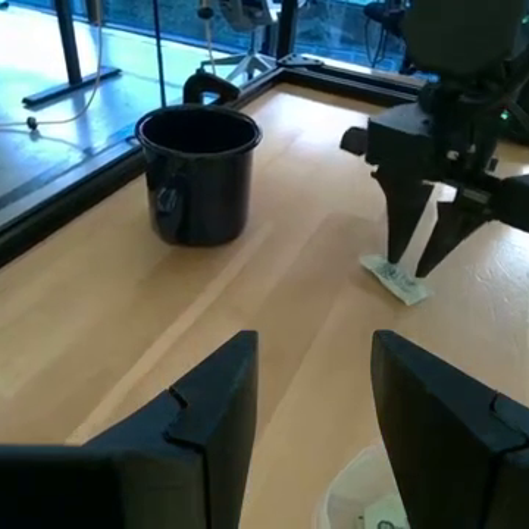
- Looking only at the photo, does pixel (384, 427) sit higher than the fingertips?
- no
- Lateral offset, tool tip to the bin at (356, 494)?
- right 43 millimetres
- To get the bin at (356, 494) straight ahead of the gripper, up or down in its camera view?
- down
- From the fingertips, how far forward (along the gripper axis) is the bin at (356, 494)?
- 101 millimetres
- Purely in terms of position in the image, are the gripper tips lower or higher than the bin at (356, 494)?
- higher
